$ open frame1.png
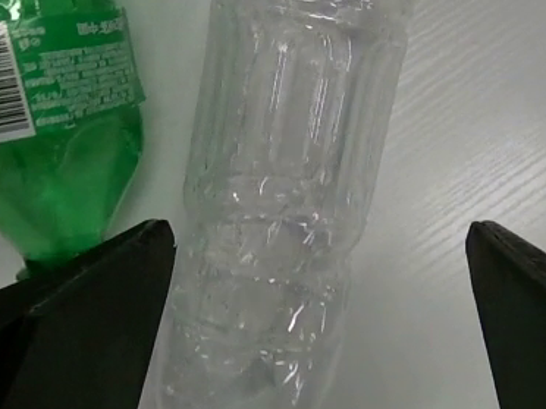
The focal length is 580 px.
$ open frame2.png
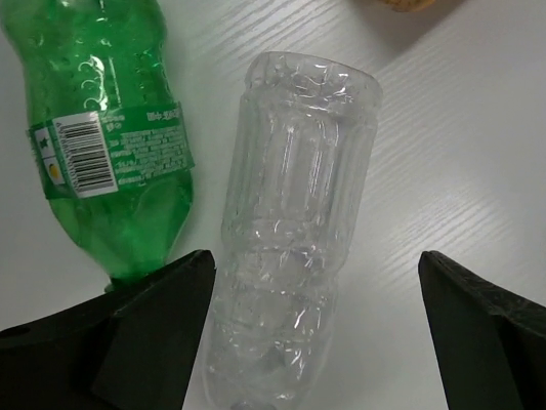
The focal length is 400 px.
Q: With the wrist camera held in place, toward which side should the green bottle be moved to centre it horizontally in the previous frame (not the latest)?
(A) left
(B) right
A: B
